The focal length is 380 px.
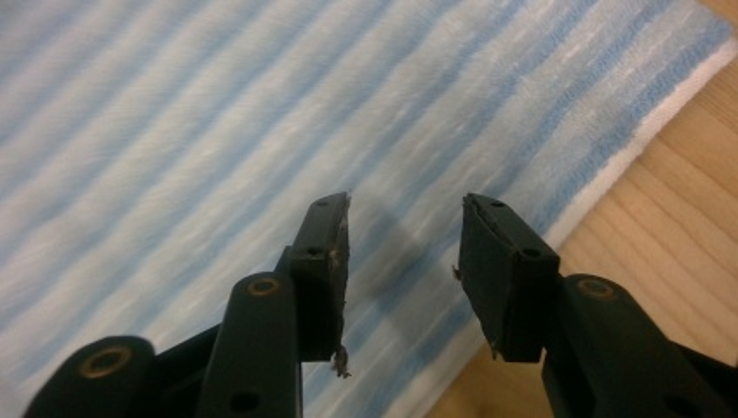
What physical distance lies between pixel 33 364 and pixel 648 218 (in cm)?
22.3

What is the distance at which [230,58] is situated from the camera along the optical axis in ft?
0.495

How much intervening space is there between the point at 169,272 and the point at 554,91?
0.156 metres

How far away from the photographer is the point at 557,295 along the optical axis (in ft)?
0.238

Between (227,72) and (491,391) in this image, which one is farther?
(227,72)

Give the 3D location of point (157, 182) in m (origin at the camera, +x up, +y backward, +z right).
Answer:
(0.010, -0.144, -0.080)

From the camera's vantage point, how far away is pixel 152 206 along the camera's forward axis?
0.466 feet

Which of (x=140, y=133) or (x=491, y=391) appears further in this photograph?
(x=140, y=133)

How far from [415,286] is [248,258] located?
0.198 feet

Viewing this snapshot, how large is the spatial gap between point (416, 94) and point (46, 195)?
0.487ft

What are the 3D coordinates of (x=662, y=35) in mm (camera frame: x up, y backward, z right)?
(65, -141, 111)

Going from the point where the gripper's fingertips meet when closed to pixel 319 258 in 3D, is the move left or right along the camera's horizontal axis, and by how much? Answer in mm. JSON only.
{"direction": "left", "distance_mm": 18}

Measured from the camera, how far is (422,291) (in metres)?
0.130

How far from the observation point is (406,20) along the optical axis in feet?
0.489

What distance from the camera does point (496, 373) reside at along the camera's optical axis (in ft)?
0.408

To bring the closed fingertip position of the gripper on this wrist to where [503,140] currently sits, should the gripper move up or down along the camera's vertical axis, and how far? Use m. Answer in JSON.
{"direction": "up", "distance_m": 0.031}

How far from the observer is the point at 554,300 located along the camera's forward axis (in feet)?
0.240

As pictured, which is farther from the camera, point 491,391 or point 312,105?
point 312,105

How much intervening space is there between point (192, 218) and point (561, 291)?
0.123m

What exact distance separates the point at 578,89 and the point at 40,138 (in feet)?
0.689

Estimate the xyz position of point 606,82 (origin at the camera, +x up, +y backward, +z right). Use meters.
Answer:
(0.047, -0.139, 0.088)

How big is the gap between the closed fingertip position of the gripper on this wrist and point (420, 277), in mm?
27

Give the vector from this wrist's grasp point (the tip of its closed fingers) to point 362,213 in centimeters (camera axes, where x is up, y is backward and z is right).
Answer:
(0.5, -2.4, -1.1)

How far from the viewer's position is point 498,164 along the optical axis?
0.136 metres

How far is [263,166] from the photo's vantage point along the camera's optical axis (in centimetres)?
14.2
